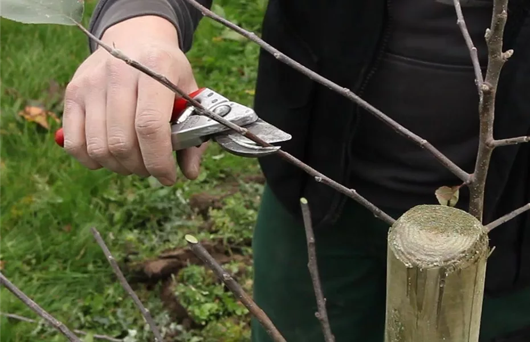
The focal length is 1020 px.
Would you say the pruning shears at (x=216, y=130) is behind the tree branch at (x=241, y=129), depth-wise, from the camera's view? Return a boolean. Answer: True
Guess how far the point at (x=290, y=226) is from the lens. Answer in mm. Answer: Its depth is about 1296 mm.
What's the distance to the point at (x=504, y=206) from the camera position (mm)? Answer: The depth is 1160 mm.
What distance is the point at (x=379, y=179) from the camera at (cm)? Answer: It's roughly 117.6 cm from the lens.
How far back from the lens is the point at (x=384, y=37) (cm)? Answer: The depth is 109.8 cm.
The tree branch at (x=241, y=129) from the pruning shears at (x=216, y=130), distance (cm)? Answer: Best guess: 14.3 cm.
